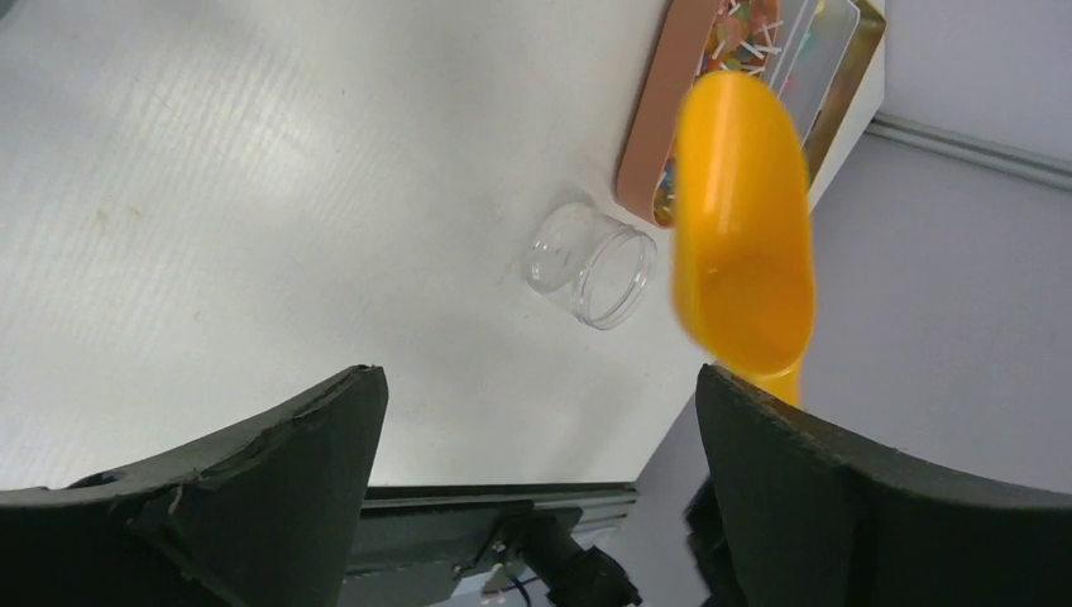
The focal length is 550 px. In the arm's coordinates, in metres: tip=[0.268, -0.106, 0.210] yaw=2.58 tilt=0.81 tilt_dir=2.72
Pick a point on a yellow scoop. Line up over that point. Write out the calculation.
Yellow scoop: at (742, 224)
Going straight down, the gripper lands at: (239, 145)
Gap right in the picture: about 0.120 m
Gap up in the picture: about -0.013 m
Picture right, in the arm's axes = (cos(yaw), sin(yaw)) = (cos(2.58), sin(2.58)) = (-0.846, 0.533)
Picture up, in the arm's axes = (-sin(yaw), cos(yaw)) = (-0.533, -0.846)
Move = gap right * picture right + gap up * picture up = 0.120 * (-0.846, 0.533) + (-0.013) * (-0.533, -0.846) = (-0.095, 0.075) m
Target = tip + move = (0.268, -0.106) + (-0.095, 0.075) = (0.173, -0.031) m
Length of the move = sqrt((-0.095)^2 + 0.075^2) = 0.121 m
Already lined up (within 0.02 m)? 0.121 >= 0.02, so no
